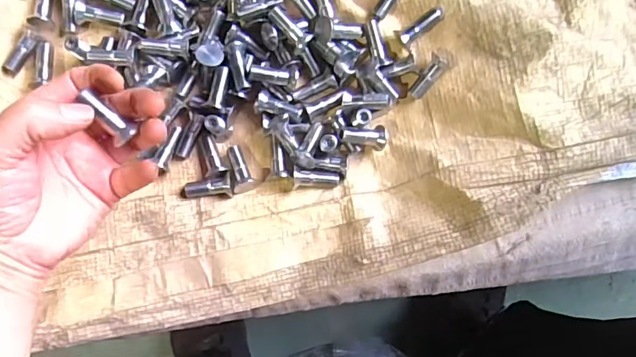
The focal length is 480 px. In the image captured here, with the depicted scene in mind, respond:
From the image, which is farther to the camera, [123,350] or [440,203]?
[123,350]

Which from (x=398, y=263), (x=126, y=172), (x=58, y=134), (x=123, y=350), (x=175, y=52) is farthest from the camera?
(x=123, y=350)

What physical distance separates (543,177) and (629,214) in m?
0.11

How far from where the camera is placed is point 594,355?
36.8 cm

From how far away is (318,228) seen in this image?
0.36 m

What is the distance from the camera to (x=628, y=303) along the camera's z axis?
0.68 metres

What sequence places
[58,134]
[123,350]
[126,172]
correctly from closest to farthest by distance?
[58,134] < [126,172] < [123,350]

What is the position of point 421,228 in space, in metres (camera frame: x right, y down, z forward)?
(0.073, 0.035, 0.340)

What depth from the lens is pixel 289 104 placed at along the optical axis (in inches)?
14.29

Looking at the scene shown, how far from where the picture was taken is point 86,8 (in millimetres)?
368

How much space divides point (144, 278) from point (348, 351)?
0.36m

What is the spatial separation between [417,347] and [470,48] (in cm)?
41.9

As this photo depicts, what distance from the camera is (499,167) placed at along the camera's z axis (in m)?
0.33

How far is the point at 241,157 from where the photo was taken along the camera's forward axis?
0.37m

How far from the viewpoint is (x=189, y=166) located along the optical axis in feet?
1.22

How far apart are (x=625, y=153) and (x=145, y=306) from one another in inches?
13.71

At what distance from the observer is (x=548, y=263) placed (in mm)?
389

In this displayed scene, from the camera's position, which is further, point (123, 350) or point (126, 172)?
point (123, 350)

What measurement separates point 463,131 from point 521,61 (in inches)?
2.45

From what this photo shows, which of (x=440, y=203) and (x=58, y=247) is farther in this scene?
(x=440, y=203)

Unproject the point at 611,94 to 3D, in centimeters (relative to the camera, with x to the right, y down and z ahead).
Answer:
(20.4, -5.8, 33.6)

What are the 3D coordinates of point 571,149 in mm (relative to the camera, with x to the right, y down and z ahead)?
(168, -19, 323)

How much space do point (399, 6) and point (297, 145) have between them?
0.436 feet
